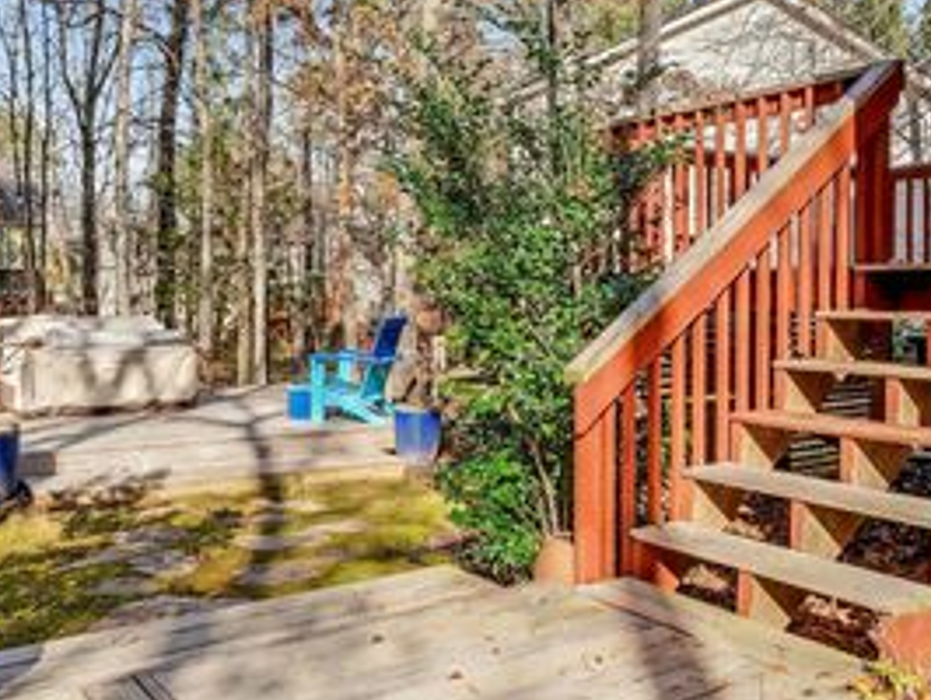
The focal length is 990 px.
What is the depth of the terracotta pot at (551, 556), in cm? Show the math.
Edge pixels: (554, 534), (554, 586)
True span ≈ 17.0 cm
Span in pixels = 586 - 534 = 52 px
Distance from the camera = focal length × true span / span in pixels = 990 × 17.0 / 52 = 323.7 cm
